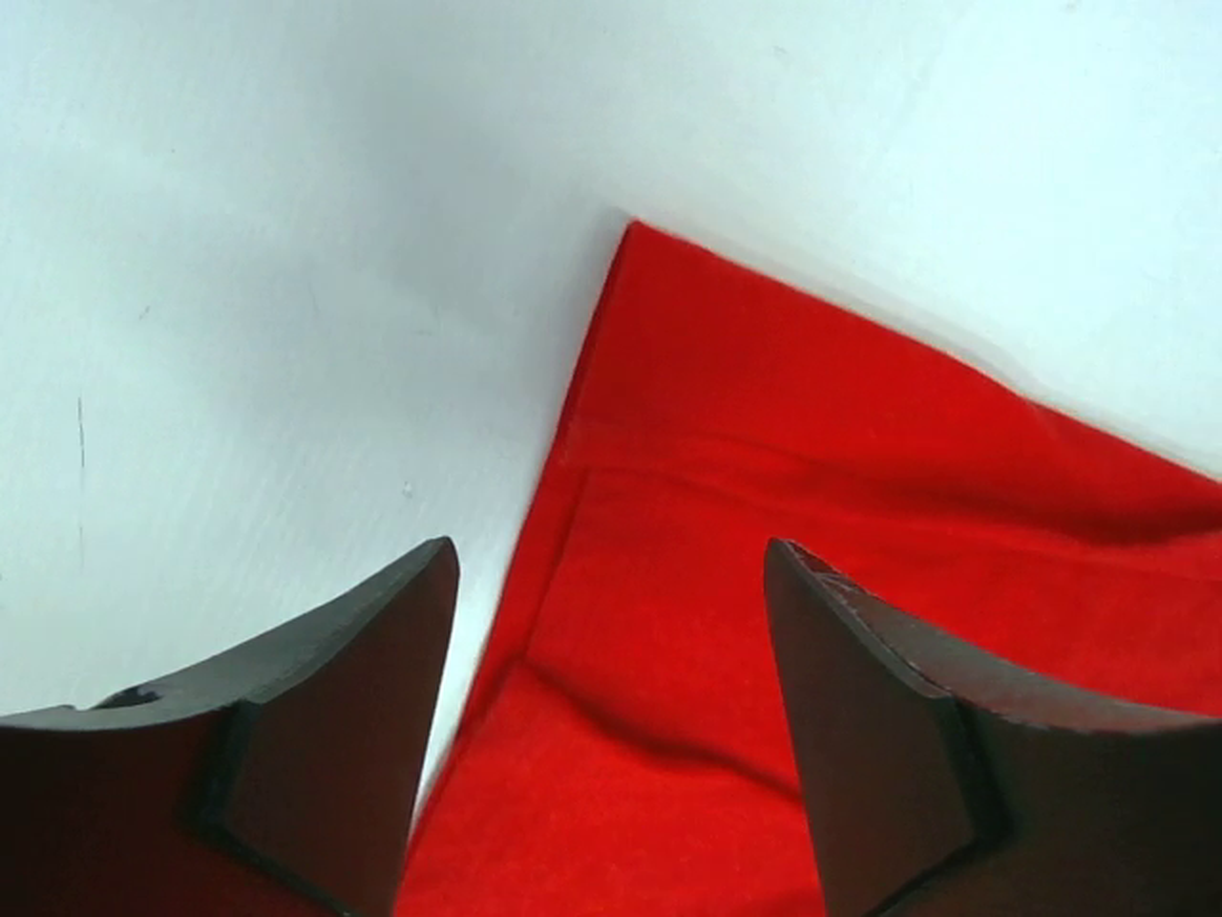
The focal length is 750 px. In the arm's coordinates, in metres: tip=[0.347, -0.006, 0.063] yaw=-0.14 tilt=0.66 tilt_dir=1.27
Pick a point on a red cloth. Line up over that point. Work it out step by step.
Red cloth: pixel (739, 411)
Where the gripper would land: (586, 489)
Offset right in the picture ≈ 0.039 m
Offset up in the picture ≈ 0.021 m
Picture right, in the arm's axes = (cos(yaw), sin(yaw)) = (cos(-0.14), sin(-0.14)) = (0.990, -0.140)
Picture up, in the arm's axes = (-sin(yaw), cos(yaw)) = (0.140, 0.990)
Move = offset right × picture right + offset up × picture up = 0.039 × (0.990, -0.140) + 0.021 × (0.140, 0.990) = (0.042, 0.015) m
Target = tip + move = (0.347, -0.006) + (0.042, 0.015) = (0.389, 0.009) m
Length of the move = √(0.042² + 0.015²) = 0.045 m
Lined up to begin with (within 0.02 m)? 0.045 ≥ 0.02, so no
